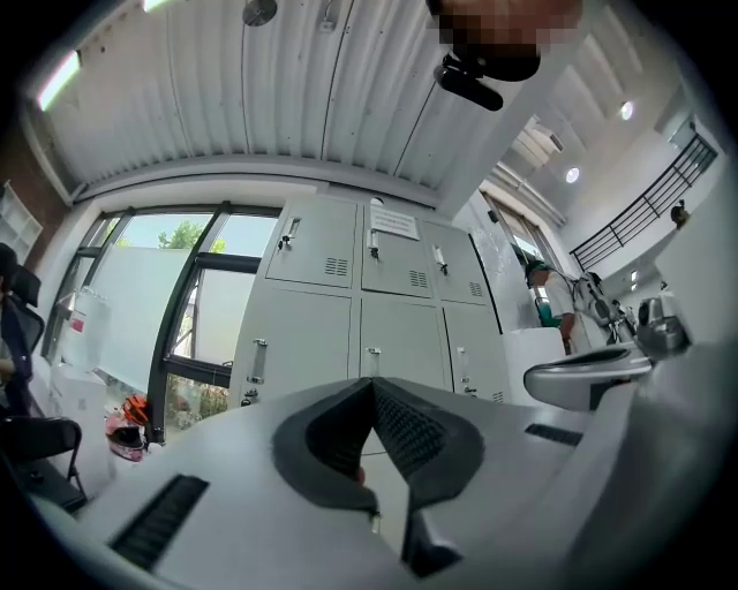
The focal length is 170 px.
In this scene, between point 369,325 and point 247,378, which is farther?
point 369,325

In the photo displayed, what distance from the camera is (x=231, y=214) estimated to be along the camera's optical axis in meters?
1.339

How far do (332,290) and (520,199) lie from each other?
4916 millimetres

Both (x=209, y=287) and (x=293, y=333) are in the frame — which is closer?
(x=293, y=333)

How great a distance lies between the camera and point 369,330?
1.558 feet

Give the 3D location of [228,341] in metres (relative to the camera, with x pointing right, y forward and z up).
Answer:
(-0.986, 1.008, -0.335)

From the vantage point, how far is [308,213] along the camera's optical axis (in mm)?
603

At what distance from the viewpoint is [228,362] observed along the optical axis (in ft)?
3.141

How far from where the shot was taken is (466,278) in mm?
676

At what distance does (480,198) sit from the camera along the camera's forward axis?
7.116 ft

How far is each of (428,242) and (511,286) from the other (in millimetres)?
567

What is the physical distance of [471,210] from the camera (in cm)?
188.1

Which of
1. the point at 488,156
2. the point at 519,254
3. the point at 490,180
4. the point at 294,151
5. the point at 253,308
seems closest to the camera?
the point at 253,308

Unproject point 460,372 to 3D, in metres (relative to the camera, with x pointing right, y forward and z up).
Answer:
(0.289, 0.484, -0.249)

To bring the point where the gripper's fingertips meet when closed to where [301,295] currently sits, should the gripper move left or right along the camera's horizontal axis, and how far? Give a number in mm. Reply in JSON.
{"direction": "left", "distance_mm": 197}

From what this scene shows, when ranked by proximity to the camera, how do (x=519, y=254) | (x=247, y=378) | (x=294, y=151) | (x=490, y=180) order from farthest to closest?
(x=490, y=180)
(x=519, y=254)
(x=294, y=151)
(x=247, y=378)

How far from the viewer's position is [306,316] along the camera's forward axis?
44.6 centimetres

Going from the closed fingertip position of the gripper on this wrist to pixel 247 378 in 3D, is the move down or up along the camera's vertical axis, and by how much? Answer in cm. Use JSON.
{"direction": "down", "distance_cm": 14.7}

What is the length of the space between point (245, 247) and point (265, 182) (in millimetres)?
576

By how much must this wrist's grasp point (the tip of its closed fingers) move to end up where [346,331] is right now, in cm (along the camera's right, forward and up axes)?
(-6.8, 34.8, -4.6)

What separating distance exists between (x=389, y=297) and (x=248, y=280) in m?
1.186

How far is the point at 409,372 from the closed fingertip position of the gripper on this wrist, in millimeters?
392

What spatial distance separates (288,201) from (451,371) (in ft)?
2.789

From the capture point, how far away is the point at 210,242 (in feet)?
3.765

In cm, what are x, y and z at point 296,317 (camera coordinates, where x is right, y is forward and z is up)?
(-19.0, 43.8, -6.2)

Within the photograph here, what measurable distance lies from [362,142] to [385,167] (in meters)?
0.319

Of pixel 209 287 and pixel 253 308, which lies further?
pixel 209 287
